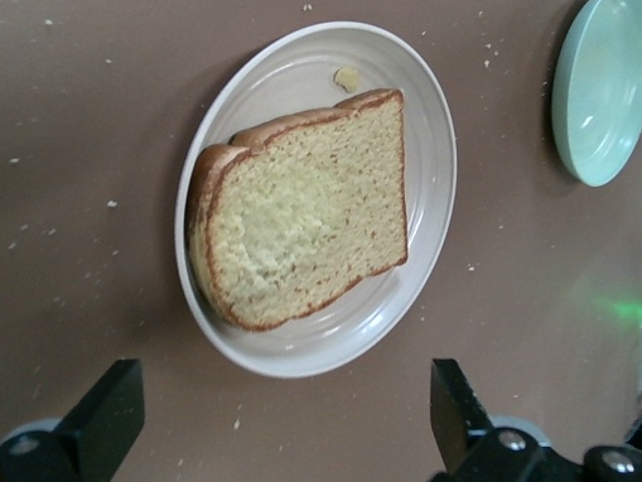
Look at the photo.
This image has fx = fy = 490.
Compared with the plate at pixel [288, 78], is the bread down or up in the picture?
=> down
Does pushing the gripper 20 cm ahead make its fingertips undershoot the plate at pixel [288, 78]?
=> no
